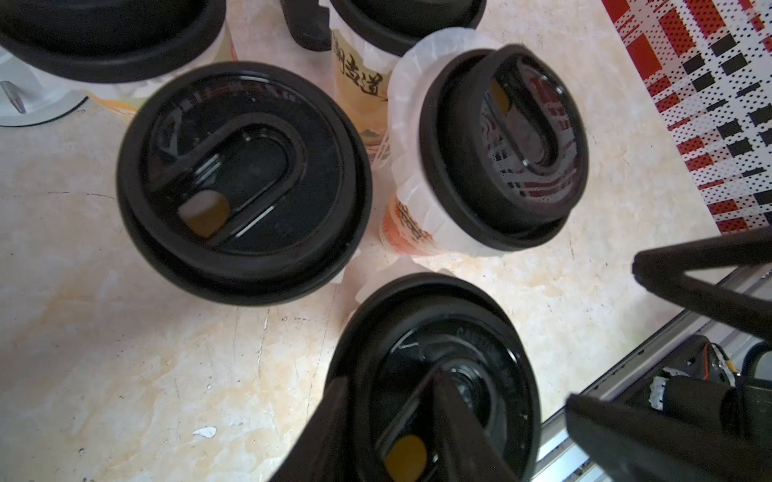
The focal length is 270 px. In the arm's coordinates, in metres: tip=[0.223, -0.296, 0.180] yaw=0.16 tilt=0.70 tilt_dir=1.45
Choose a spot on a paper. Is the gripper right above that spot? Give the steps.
Paper: at (403, 124)
Going straight down, the gripper lands at: (390, 391)
Gap right in the image: about 0.009 m
Gap up in the image: about 0.103 m
Image right, in the arm's axes = (cos(yaw), sin(yaw)) = (cos(0.16), sin(0.16)) = (0.987, 0.159)
Image up, in the arm's axes = (-sin(yaw), cos(yaw)) = (-0.159, 0.987)
Move = gap right * image right + gap up * image up = 0.009 * (0.987, 0.159) + 0.103 * (-0.159, 0.987) = (-0.007, 0.103) m
Target = tip + move = (0.223, -0.296) + (-0.007, 0.103) = (0.216, -0.193) m
Length of the move = sqrt((-0.007)^2 + 0.103^2) = 0.103 m
Lined up (within 0.02 m)? 0.103 >= 0.02, so no
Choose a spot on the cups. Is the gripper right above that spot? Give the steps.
Cups: at (362, 79)
Going straight down, the gripper lands at: (390, 391)
Gap right in the image: about -0.007 m
Gap up in the image: about 0.149 m
Image right, in the arm's axes = (cos(yaw), sin(yaw)) = (cos(0.16), sin(0.16)) = (0.987, 0.159)
Image up, in the arm's axes = (-sin(yaw), cos(yaw)) = (-0.159, 0.987)
Move = gap right * image right + gap up * image up = -0.007 * (0.987, 0.159) + 0.149 * (-0.159, 0.987) = (-0.031, 0.146) m
Target = tip + move = (0.223, -0.296) + (-0.031, 0.146) = (0.192, -0.150) m
Length of the move = sqrt((-0.031)^2 + 0.146^2) = 0.149 m
Lined up (within 0.02 m)? 0.149 >= 0.02, so no
